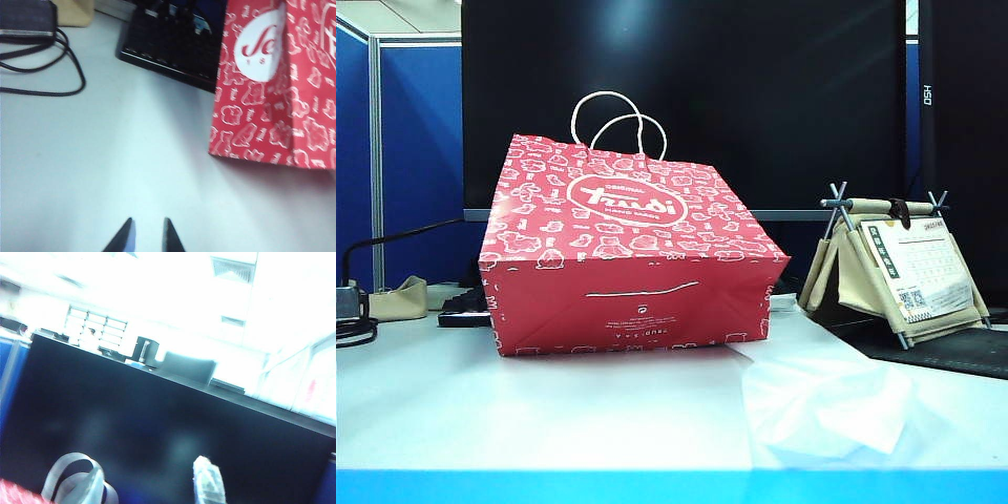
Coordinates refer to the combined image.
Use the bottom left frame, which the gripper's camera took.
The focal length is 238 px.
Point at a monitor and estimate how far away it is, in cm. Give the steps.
Location: (168, 430)
Edges: (10, 406), (314, 495)
Apparent span = √((314 - 10)² + (495 - 406)²) = 317 px
True span ≈ 59.6 cm
Distance from the camera = focal length × true span / apparent span = 238 × 59.6 / 317 = 44.7 cm
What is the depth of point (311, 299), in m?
3.669
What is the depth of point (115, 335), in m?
6.029
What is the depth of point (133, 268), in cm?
465.5
